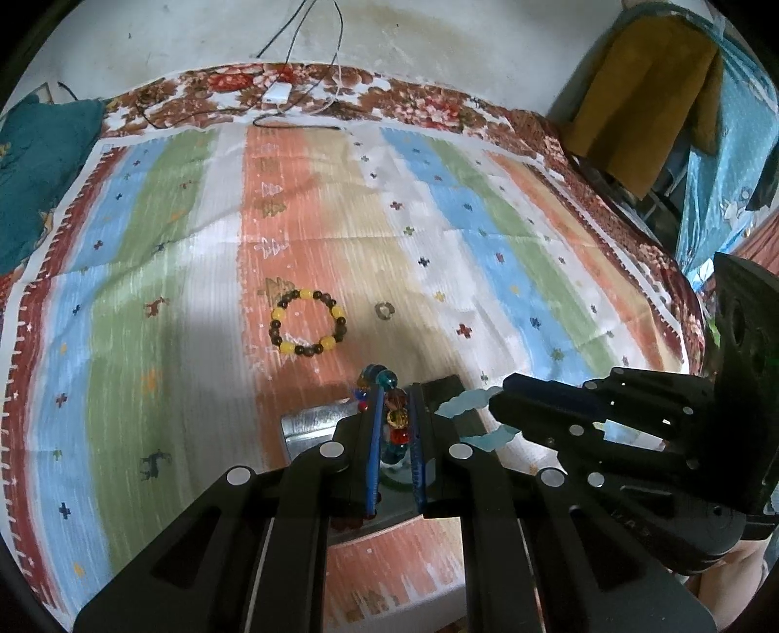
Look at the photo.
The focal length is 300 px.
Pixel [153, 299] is 0.0 cm above the bed.
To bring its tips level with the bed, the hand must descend 13.5 cm.
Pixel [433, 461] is 18.0 cm above the bed.
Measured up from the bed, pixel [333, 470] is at 17.3 cm.
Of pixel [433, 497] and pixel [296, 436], pixel [296, 436] is lower.
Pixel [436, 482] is 18.3 cm above the bed.
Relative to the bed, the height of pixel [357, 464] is 17.3 cm.
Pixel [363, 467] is 17.4 cm above the bed.
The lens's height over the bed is 25.8 cm.
